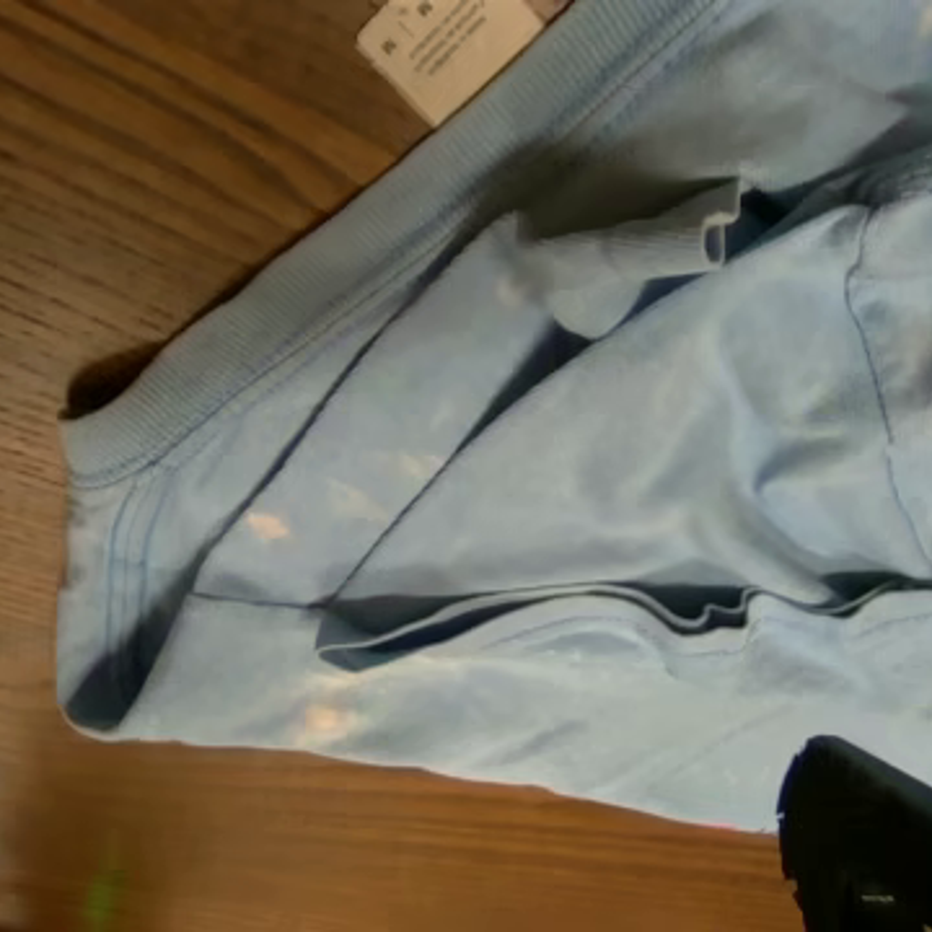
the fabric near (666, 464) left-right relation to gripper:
right
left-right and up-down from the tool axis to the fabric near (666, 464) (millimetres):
70 to the right; 20 down
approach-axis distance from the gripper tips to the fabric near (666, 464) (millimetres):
120
